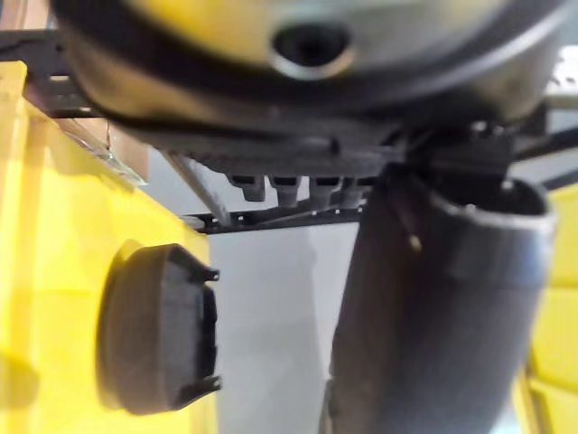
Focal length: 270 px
Quick one: depth of the point at (472,173)? [centimeters]
5.1
Work out how much farther the point at (241,164) lies from the camera than the point at (508,167) does. [centimeters]
2.2
Which is nearer to us in this shot, the point at (525,136) or the point at (349,361)?
point at (349,361)
camera to the point at (53,111) distance pls
[centimeters]
17.4
Distance of the point at (368,219) from the lens? [centimeters]
6.3
